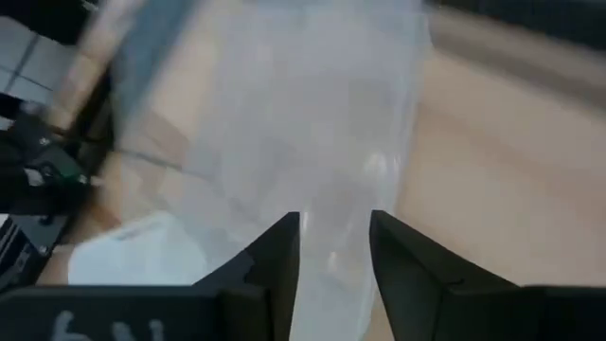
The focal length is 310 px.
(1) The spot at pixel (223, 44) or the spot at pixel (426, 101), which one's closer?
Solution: The spot at pixel (426, 101).
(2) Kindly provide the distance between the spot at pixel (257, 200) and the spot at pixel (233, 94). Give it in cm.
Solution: Approximately 14.2 cm.
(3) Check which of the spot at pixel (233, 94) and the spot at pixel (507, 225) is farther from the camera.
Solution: The spot at pixel (233, 94).
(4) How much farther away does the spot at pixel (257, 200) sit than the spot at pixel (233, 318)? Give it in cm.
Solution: Approximately 29.6 cm.
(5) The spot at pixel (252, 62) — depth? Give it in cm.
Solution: Approximately 38.2 cm.
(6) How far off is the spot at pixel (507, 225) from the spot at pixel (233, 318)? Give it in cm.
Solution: Approximately 23.4 cm.
